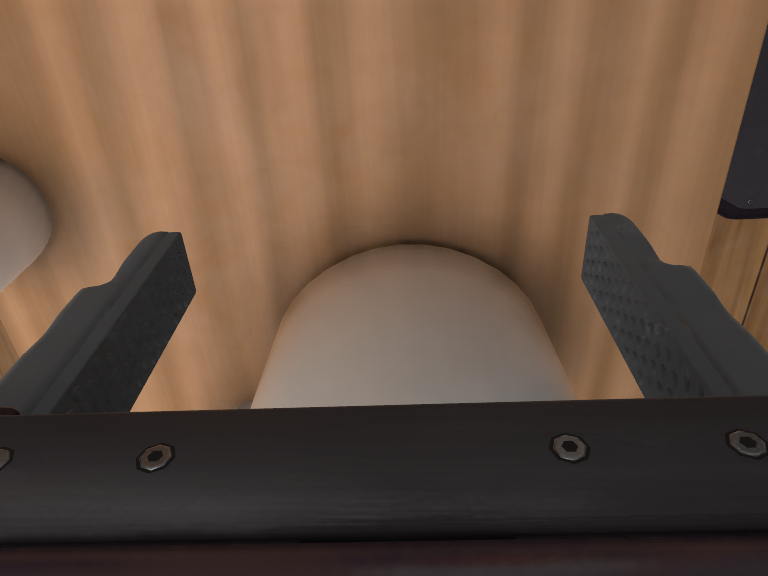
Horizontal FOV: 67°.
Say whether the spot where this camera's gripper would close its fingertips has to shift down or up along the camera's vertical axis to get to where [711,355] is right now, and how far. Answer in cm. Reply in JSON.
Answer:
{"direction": "down", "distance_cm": 2.1}

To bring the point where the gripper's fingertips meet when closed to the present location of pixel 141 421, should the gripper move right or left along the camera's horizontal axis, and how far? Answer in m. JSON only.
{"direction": "left", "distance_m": 0.032}

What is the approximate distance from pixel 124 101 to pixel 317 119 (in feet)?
0.374

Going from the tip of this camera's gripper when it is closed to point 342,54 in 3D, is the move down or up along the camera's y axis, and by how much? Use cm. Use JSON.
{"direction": "up", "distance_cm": 12.3}

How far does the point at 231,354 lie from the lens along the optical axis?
44.4 centimetres

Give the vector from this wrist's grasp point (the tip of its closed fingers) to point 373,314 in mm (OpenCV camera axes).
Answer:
(-6, 24, 148)

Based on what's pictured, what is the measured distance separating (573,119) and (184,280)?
0.885 ft

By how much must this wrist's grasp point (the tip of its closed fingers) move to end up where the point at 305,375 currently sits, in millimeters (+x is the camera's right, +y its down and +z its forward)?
(-39, 53, 128)

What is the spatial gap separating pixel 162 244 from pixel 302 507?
0.355ft

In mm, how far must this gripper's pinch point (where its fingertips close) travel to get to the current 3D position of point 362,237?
229

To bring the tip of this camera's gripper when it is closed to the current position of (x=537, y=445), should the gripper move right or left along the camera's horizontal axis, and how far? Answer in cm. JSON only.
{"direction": "right", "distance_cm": 1.8}

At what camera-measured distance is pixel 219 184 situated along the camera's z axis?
37.2 cm

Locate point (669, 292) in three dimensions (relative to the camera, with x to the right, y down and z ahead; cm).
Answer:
(5.9, 0.1, 12.0)

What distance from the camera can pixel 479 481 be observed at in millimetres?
66

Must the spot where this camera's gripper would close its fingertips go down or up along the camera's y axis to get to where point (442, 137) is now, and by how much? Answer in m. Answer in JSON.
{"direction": "up", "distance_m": 0.082}

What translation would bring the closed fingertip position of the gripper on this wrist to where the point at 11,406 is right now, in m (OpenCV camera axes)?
(-0.064, 0.030, -0.063)

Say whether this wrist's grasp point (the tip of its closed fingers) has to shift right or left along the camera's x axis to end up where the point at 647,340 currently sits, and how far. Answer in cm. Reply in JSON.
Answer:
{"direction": "right", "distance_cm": 5.4}

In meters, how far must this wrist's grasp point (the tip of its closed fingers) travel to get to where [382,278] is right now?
0.182

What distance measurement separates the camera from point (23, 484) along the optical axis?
7.0 cm

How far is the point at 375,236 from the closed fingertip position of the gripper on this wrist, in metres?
0.228
